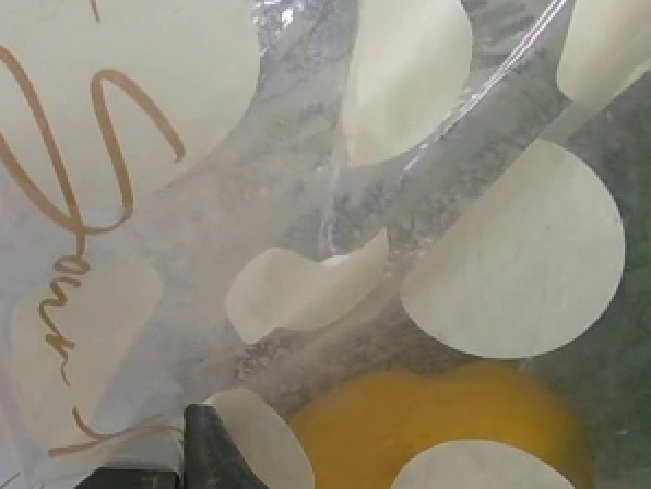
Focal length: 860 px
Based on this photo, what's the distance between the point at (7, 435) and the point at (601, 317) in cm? 12.9 cm
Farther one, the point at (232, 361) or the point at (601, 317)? The point at (232, 361)
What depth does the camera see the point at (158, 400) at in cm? 17.4 cm
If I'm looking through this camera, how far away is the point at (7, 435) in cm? 18.5 cm
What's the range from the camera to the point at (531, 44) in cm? 15.6 cm
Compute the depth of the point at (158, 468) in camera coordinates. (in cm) 10.5 cm
